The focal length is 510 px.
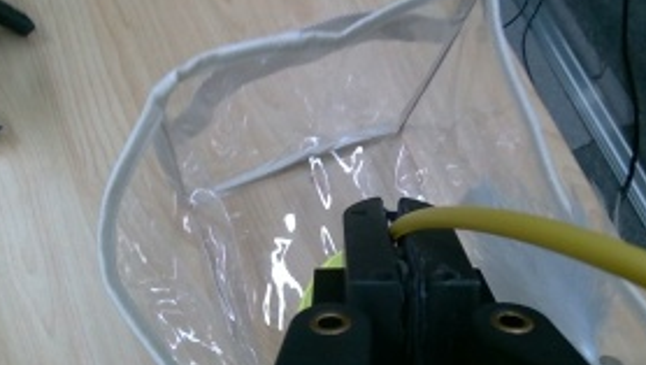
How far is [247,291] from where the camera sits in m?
0.40

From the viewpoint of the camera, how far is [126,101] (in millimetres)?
442

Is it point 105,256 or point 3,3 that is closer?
point 105,256

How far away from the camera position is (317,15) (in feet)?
1.61

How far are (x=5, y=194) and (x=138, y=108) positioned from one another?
0.397 feet

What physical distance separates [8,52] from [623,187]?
130.5 centimetres

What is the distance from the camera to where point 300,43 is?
254 millimetres

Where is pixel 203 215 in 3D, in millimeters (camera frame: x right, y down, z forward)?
(-97, 27, 418)

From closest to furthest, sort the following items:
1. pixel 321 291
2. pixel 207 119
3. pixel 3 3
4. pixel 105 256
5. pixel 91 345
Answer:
pixel 321 291, pixel 105 256, pixel 207 119, pixel 91 345, pixel 3 3

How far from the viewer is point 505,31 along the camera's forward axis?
1.36m

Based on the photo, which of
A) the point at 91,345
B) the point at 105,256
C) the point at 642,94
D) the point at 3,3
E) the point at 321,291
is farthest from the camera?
the point at 642,94

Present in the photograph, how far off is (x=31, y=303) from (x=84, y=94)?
0.17m

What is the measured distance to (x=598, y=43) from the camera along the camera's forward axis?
137.4cm

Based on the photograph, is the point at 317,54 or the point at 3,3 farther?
the point at 3,3

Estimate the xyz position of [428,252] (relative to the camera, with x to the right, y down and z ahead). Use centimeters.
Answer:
(1.9, 1.3, 9.0)

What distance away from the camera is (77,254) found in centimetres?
39.8

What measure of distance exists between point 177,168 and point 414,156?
0.756 ft

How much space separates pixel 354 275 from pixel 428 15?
23.2cm

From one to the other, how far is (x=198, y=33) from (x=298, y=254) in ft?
0.73

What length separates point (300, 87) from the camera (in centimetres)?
46.5

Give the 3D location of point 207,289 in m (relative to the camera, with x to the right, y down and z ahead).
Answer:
(-0.090, 0.085, 0.401)

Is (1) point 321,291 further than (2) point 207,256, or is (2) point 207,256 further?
(2) point 207,256

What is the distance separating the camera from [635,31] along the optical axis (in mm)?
1400
